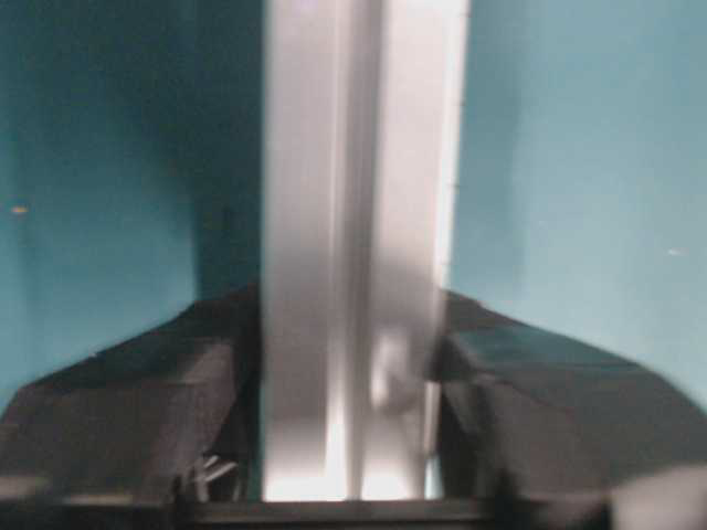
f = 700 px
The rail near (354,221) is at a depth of 11.7 centimetres.
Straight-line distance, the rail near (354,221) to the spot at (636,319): 9.0 centimetres.
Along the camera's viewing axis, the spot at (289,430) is 11.9 centimetres out.
